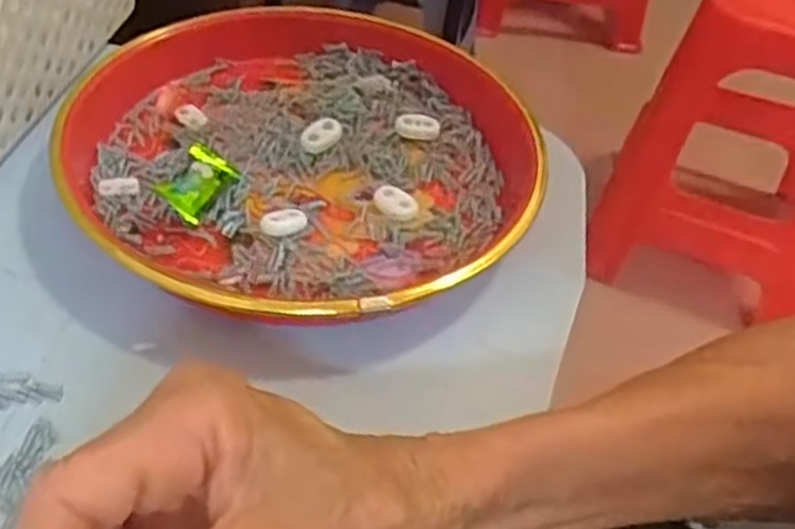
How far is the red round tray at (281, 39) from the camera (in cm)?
40.0
